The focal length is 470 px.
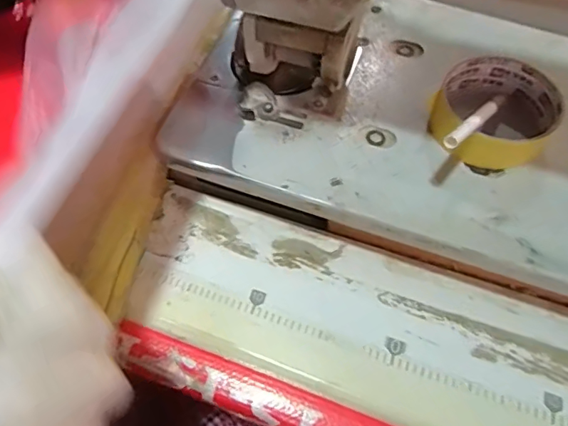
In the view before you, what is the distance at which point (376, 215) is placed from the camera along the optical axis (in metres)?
0.325

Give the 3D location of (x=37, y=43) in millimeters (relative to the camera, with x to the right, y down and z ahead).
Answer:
(-124, -86, 223)

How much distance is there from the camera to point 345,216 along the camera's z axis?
32.8cm

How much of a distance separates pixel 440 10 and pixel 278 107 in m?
0.183

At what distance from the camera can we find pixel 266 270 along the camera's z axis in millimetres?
357

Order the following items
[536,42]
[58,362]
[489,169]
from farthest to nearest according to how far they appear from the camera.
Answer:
[536,42] > [489,169] > [58,362]

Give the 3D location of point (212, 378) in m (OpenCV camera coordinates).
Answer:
(-0.049, 0.111, 0.313)

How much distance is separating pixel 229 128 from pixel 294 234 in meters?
0.097

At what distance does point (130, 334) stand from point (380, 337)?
175mm

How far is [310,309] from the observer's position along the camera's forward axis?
0.344m

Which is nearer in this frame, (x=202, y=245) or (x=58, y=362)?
(x=58, y=362)

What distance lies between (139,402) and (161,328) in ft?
0.597

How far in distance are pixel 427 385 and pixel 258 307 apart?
12.2 cm

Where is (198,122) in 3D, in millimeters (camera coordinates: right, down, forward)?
(-68, -71, 364)

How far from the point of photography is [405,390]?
1.046 ft

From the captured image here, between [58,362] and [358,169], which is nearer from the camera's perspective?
[58,362]

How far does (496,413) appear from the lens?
317mm

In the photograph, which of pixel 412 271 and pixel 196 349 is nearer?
pixel 196 349

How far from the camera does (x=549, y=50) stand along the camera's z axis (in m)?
0.401

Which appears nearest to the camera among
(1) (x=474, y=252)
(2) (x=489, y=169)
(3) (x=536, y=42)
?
(1) (x=474, y=252)

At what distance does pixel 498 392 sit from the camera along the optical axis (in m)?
0.324

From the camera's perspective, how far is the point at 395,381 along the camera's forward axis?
32.1cm

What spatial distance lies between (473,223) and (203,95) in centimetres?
22.3
